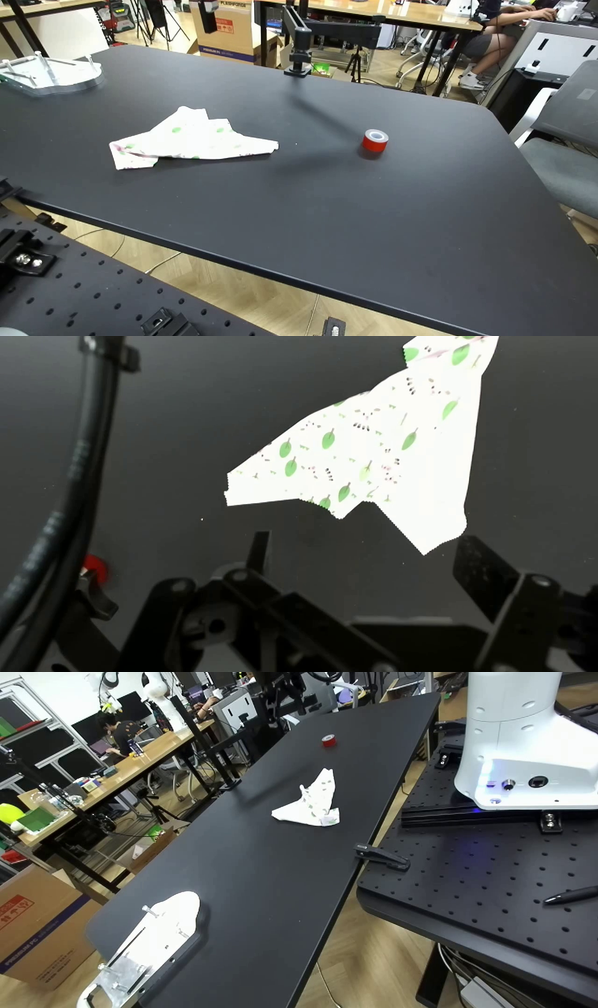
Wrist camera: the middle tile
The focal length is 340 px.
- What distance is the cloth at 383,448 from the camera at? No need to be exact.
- 347 mm
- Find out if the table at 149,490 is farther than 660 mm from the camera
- No
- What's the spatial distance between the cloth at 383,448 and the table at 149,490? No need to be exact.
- 265 mm
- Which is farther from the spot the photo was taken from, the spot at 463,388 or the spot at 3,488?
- The spot at 3,488
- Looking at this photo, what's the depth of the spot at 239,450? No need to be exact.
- 370 mm
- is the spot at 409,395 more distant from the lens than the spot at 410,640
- Yes
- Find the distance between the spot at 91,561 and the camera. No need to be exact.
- 429 mm
